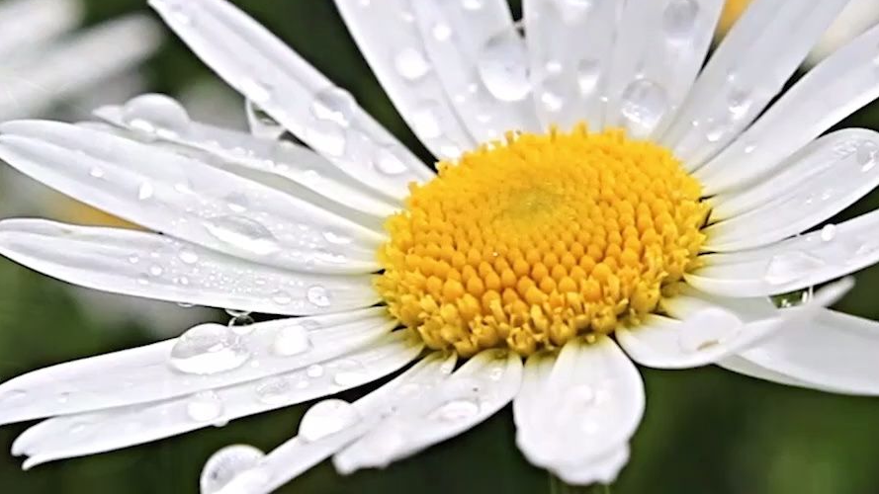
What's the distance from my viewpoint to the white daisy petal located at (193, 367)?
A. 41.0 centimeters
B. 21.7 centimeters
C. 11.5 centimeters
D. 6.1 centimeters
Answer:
C.
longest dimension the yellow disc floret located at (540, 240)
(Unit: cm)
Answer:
1.6 centimeters
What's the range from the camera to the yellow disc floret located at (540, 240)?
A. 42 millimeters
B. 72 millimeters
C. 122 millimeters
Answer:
C.
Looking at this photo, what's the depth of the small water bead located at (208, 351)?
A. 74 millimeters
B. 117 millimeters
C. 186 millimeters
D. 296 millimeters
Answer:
B.
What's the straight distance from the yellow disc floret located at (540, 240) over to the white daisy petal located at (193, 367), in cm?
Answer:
1.8 centimeters
